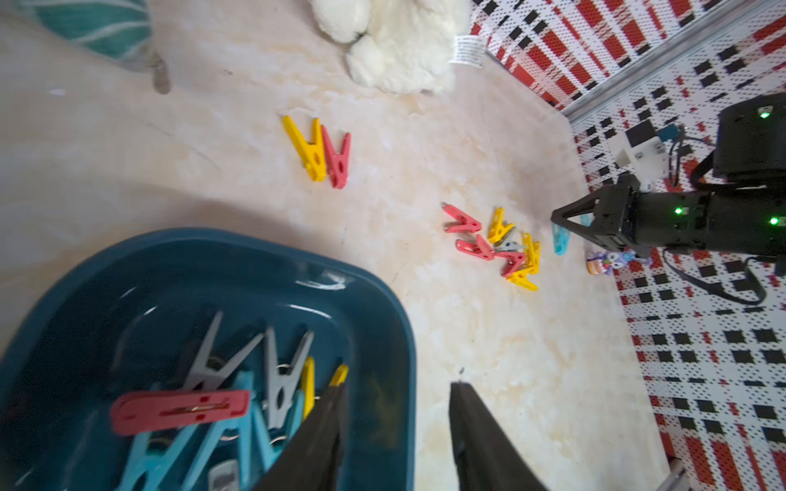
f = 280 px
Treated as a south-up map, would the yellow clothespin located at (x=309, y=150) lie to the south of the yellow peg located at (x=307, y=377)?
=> Yes
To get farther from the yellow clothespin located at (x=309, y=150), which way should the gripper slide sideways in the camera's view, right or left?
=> Right
